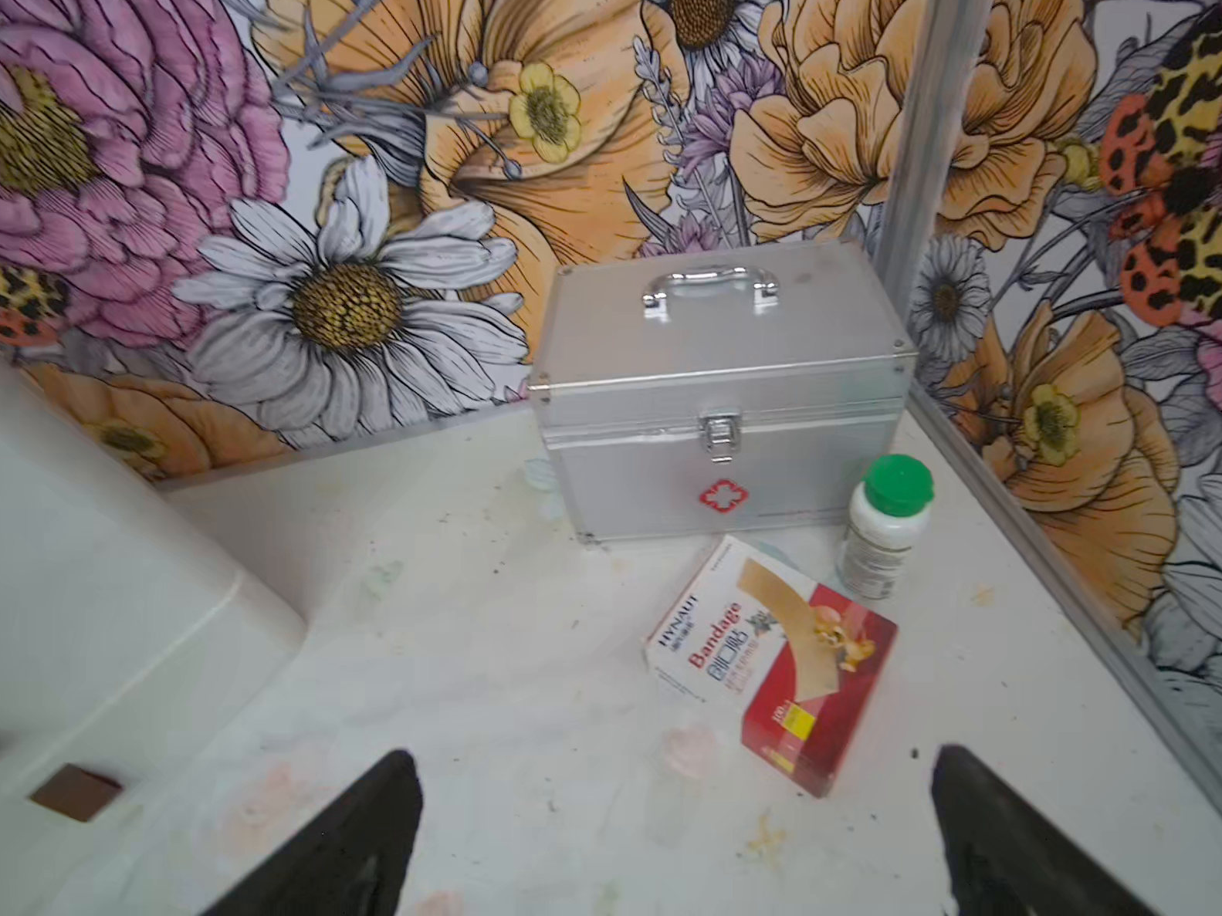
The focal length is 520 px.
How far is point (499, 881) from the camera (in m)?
0.302
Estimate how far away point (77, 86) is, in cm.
36.6
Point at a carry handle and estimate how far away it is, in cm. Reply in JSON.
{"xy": [713, 278], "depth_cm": 39.2}
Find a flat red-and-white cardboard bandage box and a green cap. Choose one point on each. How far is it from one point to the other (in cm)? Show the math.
Flat red-and-white cardboard bandage box: at (776, 663), depth: about 32.8 cm
Green cap: at (900, 483), depth: about 33.1 cm
Difference in the image plane: about 13.2 cm
Depth difference = 33.1 - 32.8 = 0.3 cm
Total distance = sqrt(difference in the image plane^2 + depth difference^2) = sqrt(13.2^2 + 0.3^2) = 13.2 cm
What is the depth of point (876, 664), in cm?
32.4
